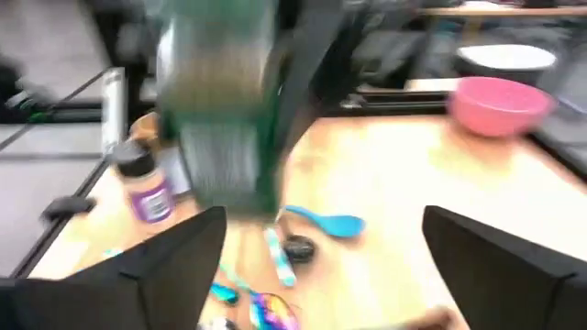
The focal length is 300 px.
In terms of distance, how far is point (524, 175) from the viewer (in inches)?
17.75

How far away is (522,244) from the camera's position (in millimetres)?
73

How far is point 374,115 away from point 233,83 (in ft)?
1.755

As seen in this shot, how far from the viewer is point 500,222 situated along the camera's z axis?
377 millimetres

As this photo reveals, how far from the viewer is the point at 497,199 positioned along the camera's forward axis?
1.345 feet

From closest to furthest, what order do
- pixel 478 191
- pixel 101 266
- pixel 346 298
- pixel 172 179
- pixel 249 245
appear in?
pixel 101 266, pixel 346 298, pixel 249 245, pixel 172 179, pixel 478 191

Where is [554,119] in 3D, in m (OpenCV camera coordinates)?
(2.004, -0.362, 2.275)

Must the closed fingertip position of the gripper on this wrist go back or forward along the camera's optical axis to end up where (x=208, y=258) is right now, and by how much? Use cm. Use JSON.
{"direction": "back", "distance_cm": 1.8}

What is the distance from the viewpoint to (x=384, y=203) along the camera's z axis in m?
0.405

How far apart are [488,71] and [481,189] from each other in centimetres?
146.0

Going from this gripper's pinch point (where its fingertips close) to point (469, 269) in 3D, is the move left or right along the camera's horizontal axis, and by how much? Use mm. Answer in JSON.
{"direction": "right", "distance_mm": 38}

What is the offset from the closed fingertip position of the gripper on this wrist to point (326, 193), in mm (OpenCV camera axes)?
(34, 20, 313)

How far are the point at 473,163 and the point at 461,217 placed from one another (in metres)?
0.450

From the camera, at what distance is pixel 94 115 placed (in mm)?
575

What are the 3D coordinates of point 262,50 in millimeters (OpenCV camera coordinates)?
(-11, -41, 104)

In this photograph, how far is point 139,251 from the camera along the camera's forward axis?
6.9cm

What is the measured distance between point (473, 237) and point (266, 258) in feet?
0.926

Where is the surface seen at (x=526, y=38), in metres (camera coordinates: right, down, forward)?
(2.863, -1.585, 3.635)

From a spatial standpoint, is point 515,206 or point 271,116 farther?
point 515,206

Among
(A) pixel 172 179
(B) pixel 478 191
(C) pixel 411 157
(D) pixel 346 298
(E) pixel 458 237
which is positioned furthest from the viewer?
(C) pixel 411 157

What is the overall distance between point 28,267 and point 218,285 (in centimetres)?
21.8

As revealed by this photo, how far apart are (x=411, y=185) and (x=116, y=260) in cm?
42.4

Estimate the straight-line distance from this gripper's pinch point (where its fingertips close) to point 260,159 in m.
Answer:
0.033

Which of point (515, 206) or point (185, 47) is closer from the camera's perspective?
point (185, 47)

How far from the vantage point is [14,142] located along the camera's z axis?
200.2 cm

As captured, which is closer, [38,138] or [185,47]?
[185,47]

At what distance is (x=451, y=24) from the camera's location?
9.367ft
